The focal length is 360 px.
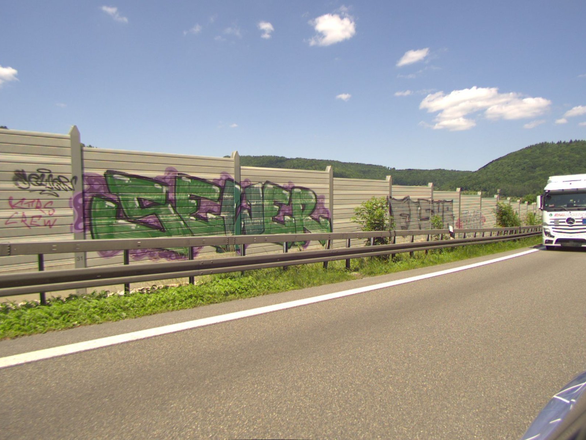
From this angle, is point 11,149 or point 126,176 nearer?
point 11,149

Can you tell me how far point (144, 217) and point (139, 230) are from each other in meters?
0.31

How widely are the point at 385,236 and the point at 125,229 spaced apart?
8781mm

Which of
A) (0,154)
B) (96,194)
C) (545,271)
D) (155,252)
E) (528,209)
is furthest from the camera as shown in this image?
(528,209)

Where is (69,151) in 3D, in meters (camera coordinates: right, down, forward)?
(-4.51, -1.33, 7.08)

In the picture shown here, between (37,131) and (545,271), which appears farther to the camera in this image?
(545,271)

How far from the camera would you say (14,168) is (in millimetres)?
6468

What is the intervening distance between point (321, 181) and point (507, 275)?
6008mm

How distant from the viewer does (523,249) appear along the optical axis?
1912cm

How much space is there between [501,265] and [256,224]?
27.3ft

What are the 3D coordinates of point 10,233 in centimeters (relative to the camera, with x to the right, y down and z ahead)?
(-527, 24, 648)

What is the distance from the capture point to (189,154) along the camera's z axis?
29.2 feet

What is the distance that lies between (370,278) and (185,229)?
16.1 feet

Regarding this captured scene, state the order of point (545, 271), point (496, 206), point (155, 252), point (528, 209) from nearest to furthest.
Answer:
point (155, 252)
point (545, 271)
point (496, 206)
point (528, 209)

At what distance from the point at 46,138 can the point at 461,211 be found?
67.5 feet

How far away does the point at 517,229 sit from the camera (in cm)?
2467

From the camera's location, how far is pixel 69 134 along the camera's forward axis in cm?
709

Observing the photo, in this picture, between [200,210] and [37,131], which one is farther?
[200,210]

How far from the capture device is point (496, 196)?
26707 mm

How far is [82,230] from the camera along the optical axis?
7307 mm

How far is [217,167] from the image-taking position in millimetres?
9536

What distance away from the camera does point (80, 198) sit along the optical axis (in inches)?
285

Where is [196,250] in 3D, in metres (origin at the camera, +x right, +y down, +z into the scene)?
(-2.46, 0.74, 9.14)
